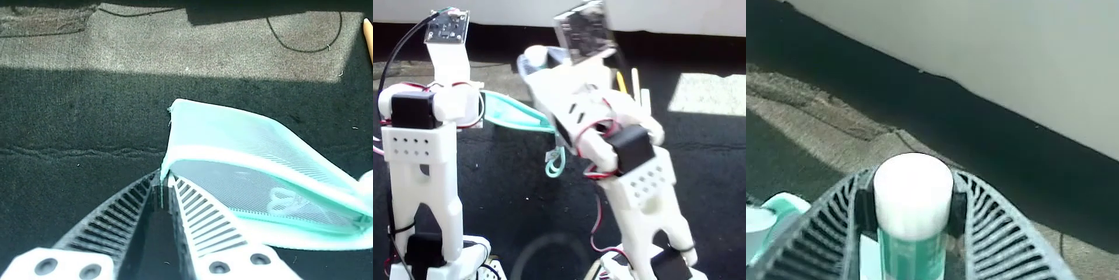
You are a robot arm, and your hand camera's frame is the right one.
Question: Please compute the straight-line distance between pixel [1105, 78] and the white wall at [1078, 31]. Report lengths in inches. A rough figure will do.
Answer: 2 in

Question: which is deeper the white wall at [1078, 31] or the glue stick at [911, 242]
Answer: The white wall

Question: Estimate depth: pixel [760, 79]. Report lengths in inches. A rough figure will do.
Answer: 24 in

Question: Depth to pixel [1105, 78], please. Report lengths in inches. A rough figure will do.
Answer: 16 in

